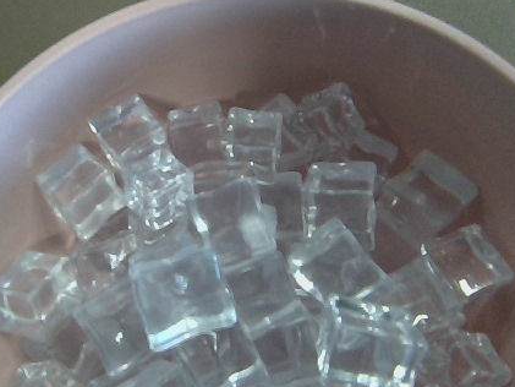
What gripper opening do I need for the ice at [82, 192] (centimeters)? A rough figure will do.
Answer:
3
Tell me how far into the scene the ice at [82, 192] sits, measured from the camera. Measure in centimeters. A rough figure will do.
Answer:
20
